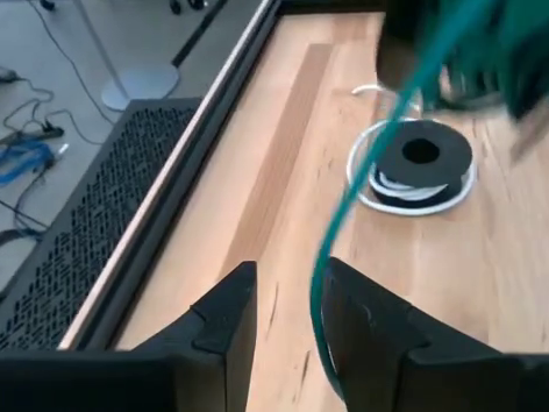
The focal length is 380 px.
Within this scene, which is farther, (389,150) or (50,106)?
(50,106)

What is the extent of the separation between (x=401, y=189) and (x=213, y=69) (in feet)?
5.80

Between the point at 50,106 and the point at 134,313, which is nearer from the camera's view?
the point at 134,313

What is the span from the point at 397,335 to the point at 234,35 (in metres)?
2.23

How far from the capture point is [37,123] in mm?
1785

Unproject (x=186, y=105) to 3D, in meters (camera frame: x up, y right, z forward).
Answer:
(0.195, -0.171, 0.726)

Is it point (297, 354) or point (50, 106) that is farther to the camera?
point (50, 106)

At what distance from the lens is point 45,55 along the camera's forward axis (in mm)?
2259

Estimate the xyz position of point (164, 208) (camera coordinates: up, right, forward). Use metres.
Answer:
(-0.002, -0.088, 0.296)

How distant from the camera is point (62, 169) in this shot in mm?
1551

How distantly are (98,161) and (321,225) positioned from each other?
1.699 ft

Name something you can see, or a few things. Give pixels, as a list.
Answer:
- thin teal-green cord [325,251]

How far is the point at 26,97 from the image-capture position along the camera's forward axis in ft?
6.46

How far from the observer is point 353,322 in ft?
0.27

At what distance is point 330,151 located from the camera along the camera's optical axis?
0.34m

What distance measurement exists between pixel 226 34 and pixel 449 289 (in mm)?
2126

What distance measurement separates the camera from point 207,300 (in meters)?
0.07

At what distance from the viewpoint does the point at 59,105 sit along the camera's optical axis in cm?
187.0
